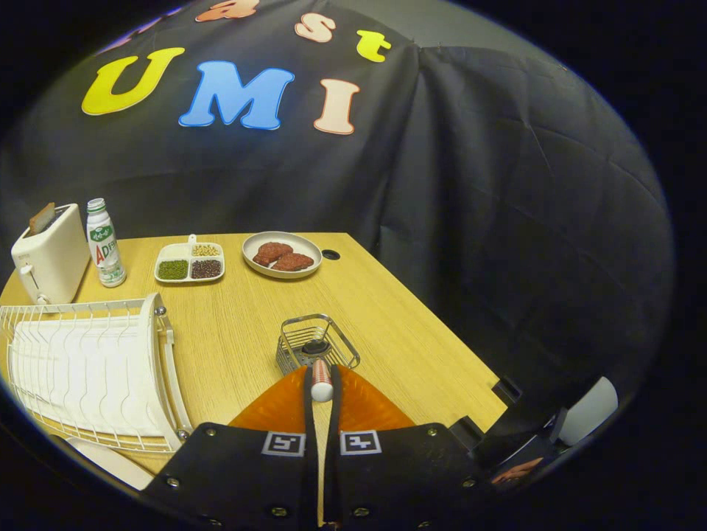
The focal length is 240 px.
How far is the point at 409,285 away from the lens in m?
1.080

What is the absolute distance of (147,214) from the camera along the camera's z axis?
53.6 cm

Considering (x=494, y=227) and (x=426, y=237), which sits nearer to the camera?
(x=494, y=227)

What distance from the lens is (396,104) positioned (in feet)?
2.745

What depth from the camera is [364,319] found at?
45.2cm

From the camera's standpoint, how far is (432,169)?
2.954 ft

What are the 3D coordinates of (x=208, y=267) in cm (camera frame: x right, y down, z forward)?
(-29.8, 0.2, 43.6)

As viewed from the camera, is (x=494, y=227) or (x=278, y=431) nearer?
(x=278, y=431)

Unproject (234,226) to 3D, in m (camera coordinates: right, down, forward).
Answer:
(-0.406, -0.161, 0.752)

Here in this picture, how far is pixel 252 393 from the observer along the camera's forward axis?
24.4cm

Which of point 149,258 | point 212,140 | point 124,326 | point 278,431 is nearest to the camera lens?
point 278,431

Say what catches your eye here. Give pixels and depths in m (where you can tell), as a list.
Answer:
- divided tray [190, 262]: 0.428 m
- small wire basket [315, 343]
- orange plate [364, 409]: 0.087 m
- spoon [320, 380]
- wooden table [423, 332]: 0.458 m
- bottle [104, 242]

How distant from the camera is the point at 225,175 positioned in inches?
25.50

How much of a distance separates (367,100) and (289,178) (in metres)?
0.523

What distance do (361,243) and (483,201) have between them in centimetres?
58.2

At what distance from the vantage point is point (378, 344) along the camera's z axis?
0.398 metres

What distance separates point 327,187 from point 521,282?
819mm

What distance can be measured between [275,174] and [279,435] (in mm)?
844
